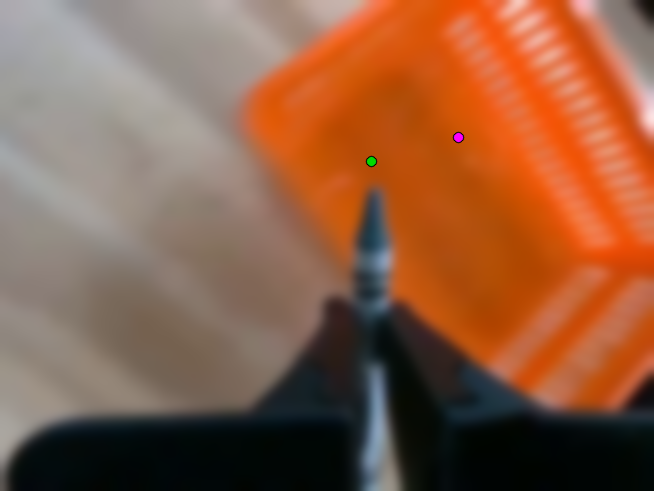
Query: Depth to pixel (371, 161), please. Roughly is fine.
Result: 18 cm
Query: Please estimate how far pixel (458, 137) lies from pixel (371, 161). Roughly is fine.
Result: 4 cm
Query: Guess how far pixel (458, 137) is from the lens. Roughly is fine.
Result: 19 cm
